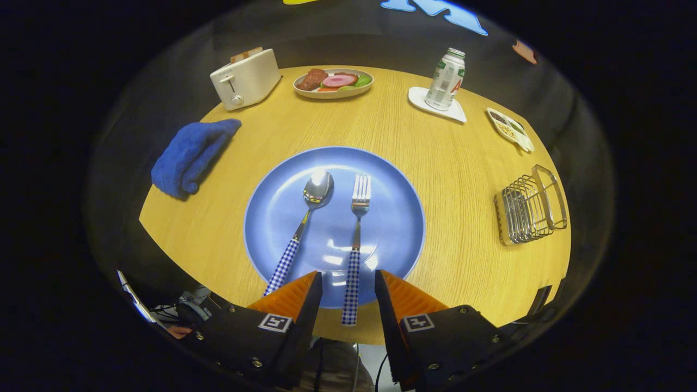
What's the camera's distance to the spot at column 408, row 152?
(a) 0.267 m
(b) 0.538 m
a
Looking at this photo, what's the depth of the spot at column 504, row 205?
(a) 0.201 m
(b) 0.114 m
a
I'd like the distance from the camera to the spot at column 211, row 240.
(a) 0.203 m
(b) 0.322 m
a
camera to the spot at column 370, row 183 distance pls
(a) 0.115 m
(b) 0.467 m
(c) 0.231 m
c
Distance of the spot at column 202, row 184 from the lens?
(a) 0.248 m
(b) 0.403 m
a
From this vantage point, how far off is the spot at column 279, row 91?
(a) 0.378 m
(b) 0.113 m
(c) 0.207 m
a
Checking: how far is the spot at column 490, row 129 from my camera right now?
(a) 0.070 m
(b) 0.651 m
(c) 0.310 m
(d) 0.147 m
c
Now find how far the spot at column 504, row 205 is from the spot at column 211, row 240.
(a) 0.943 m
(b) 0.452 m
b
